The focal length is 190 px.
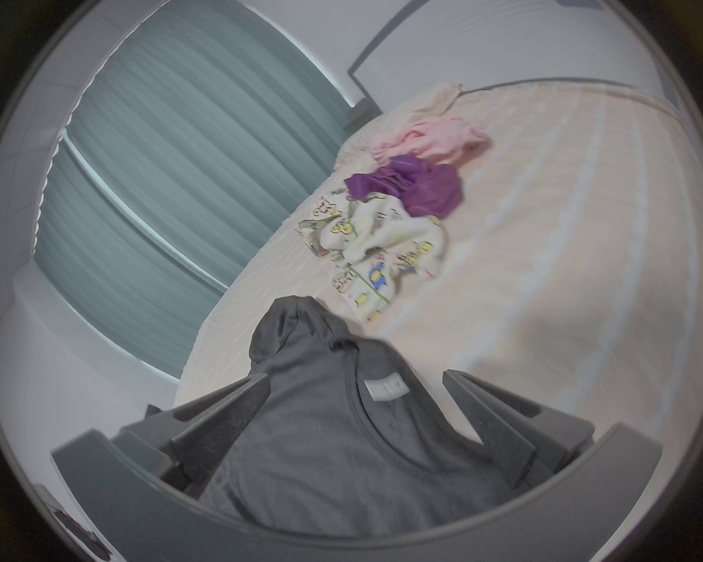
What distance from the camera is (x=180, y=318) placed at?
1428 millimetres

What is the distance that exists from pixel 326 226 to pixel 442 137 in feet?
0.814

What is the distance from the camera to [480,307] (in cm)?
14.1

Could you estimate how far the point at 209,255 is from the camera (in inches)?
51.79

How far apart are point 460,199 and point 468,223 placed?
0.166 ft

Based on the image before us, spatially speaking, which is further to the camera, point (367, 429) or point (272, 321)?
point (272, 321)

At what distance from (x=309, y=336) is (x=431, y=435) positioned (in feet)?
0.640

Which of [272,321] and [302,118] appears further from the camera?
[302,118]

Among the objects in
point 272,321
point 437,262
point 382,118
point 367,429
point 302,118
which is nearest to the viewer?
point 367,429

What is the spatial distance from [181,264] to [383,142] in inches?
69.07

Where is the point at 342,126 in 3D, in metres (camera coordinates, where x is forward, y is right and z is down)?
(1.258, -0.068, -1.239)

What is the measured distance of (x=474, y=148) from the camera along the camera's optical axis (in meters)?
0.280

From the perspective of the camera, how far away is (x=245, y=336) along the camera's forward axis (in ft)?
1.466

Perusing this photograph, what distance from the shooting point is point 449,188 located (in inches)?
8.63

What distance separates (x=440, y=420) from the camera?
11.0 cm

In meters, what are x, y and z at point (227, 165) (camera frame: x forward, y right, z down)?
(1.081, -0.881, -0.832)

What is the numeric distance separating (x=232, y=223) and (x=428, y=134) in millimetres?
1480

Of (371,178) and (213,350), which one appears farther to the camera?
(213,350)

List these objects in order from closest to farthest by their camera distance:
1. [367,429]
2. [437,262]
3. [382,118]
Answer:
[367,429] < [437,262] < [382,118]

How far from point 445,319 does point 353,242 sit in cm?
15.7

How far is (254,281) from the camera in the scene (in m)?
0.718

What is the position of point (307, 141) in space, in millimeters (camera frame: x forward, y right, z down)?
(1212, -329, -1050)

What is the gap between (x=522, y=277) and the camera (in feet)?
0.418
